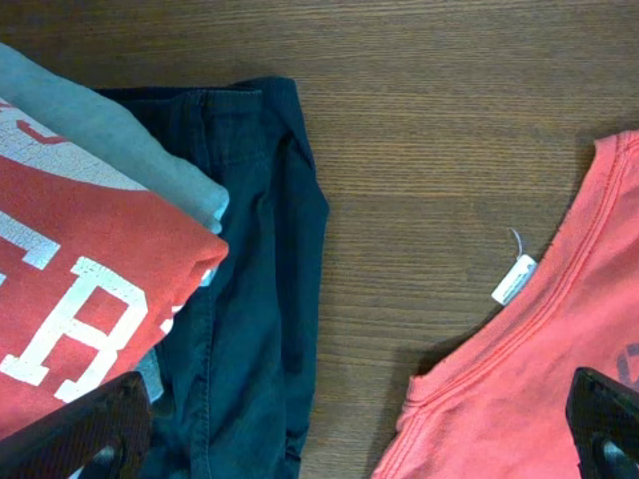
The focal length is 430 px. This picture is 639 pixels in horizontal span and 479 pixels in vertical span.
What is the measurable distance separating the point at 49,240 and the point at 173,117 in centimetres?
9.8

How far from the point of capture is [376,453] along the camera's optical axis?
0.26 m

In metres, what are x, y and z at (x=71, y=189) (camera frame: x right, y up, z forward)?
(-0.098, 0.020, 0.182)

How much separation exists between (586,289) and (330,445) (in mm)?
180

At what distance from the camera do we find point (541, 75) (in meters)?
0.26

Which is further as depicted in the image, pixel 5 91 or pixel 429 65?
pixel 429 65

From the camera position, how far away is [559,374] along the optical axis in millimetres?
241

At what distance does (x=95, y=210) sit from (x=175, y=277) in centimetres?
4.1

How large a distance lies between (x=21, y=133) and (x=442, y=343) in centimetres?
23.2

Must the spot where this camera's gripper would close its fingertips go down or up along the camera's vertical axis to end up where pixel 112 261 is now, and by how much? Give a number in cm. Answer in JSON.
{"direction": "up", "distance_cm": 2.5}

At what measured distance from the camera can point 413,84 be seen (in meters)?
0.27

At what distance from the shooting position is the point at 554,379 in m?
0.24

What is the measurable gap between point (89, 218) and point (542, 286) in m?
0.24

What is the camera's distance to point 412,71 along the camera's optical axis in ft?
0.90

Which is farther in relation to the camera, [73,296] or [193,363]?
[193,363]

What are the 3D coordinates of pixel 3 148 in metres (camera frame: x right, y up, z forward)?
(-0.122, 0.035, 0.179)

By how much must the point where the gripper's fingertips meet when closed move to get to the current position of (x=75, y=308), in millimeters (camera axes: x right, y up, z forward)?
(-104, 7, 84)

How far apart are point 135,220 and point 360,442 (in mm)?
180

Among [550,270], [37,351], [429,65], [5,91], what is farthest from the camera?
[429,65]

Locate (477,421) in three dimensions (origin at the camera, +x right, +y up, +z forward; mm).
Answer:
(93, -108, 246)

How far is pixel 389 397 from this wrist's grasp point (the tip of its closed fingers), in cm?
17.9

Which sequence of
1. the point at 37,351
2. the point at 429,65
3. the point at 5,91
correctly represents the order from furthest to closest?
the point at 429,65 > the point at 5,91 > the point at 37,351

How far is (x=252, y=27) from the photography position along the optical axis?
11.60 inches

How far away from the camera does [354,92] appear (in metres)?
0.28

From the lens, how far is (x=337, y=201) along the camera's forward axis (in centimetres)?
27.6

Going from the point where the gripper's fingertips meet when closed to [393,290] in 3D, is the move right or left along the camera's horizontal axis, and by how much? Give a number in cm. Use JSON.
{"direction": "right", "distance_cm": 3.7}

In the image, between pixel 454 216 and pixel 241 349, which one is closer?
pixel 241 349
